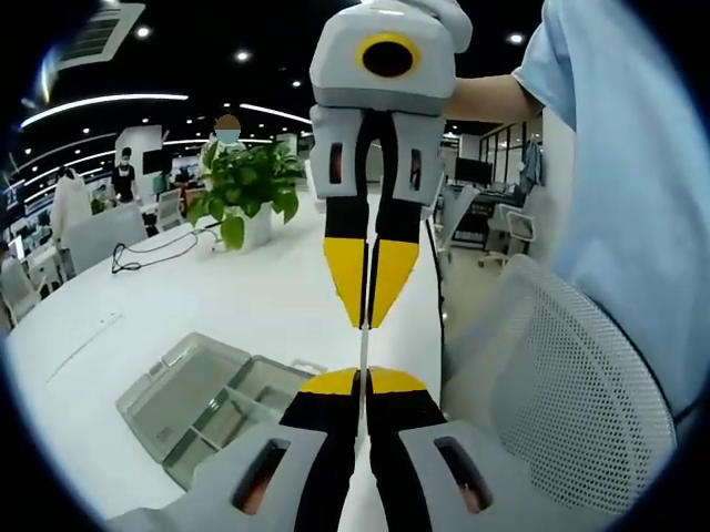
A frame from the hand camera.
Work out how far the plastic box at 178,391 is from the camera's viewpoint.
Maybe 16 cm.
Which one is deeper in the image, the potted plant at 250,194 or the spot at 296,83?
The spot at 296,83 sits farther back.
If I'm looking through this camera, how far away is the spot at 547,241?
I'd estimate 167 cm.
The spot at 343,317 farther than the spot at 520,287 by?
The spot at 343,317 is farther by 15 cm.
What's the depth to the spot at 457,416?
That's 19 cm.
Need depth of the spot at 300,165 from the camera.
The camera is 62 cm from the spot at 300,165.
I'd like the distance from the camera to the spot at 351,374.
About 10 cm from the camera.
